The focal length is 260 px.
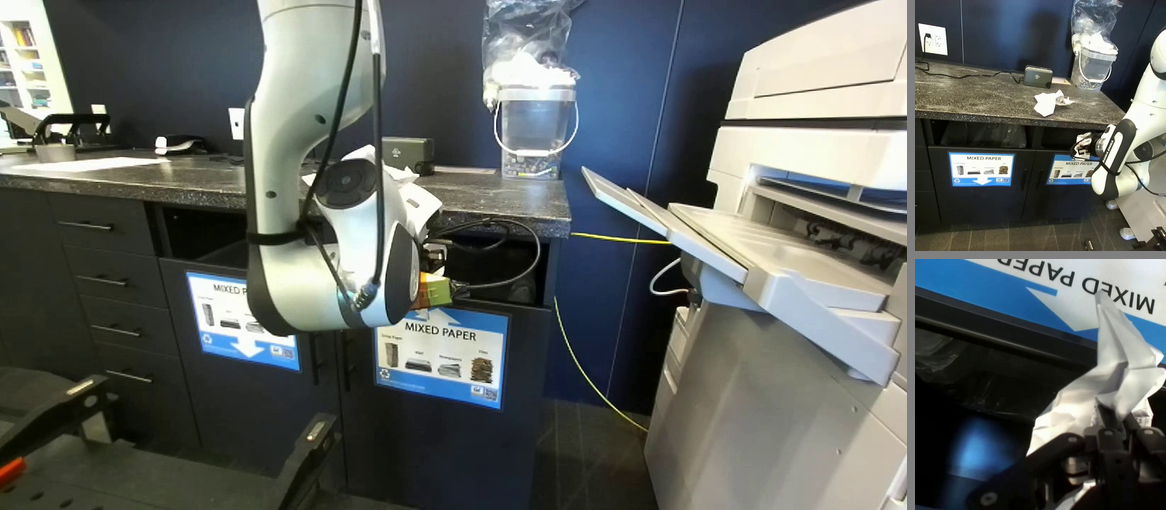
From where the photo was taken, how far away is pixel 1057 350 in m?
0.21

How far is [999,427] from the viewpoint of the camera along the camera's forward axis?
0.71 meters

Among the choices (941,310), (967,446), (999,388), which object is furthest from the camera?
(967,446)

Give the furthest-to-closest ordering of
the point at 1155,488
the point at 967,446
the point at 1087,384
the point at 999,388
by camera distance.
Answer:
the point at 967,446 > the point at 999,388 > the point at 1087,384 > the point at 1155,488

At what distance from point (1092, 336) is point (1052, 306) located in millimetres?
42

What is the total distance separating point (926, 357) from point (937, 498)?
45.3 centimetres

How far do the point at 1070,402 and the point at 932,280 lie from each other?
14.3cm

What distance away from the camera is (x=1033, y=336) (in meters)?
0.21

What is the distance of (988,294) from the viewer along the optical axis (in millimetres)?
211

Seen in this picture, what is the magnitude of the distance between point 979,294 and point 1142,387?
0.479 feet

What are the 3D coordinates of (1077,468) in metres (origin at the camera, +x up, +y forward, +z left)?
(-0.040, 0.118, -0.017)

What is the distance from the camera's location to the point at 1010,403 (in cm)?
58.3

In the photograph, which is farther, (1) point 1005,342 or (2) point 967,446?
(2) point 967,446

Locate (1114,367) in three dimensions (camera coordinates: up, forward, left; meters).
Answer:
(0.011, 0.160, -0.047)

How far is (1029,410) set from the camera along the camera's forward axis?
0.58 meters

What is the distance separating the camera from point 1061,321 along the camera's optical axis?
0.699 feet

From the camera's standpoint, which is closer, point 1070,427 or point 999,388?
point 1070,427

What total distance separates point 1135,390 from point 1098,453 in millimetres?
52

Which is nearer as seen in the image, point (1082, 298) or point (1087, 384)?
point (1087, 384)

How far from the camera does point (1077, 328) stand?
213 millimetres

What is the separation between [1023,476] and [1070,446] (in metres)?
0.03

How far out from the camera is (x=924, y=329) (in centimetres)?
21.3

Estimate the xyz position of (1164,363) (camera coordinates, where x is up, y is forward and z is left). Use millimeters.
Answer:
(19, 217, -110)
